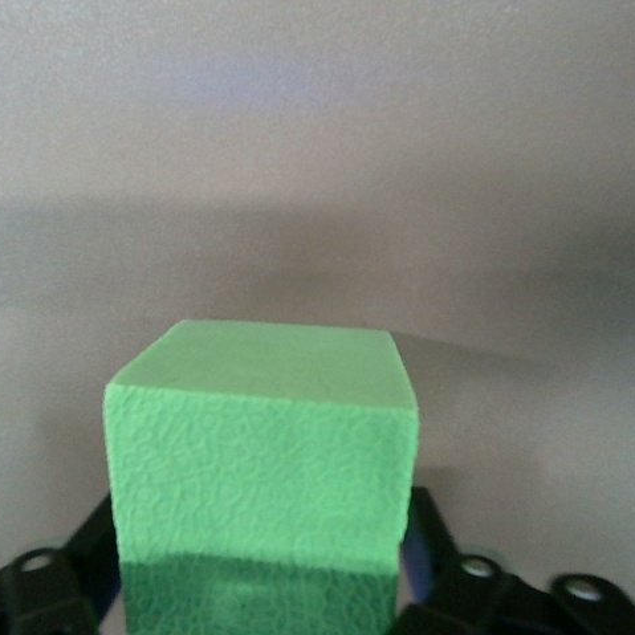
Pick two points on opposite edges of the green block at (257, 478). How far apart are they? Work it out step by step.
Physical span ≈ 6.0 cm
Edges: (109, 478), (412, 478)
Span in the image = 412 − 109 = 303 px
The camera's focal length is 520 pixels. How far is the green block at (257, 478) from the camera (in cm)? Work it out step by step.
Distance from the camera = focal length × physical span / span in the image = 520 × 6.0 / 303 = 10.3 cm
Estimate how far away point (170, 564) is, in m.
0.107
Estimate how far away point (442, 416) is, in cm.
15.9
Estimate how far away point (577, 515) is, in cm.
16.8
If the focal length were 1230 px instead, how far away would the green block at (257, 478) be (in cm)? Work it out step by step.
Distance from the camera = focal length × physical span / span in the image = 1230 × 6.0 / 303 = 24.4 cm
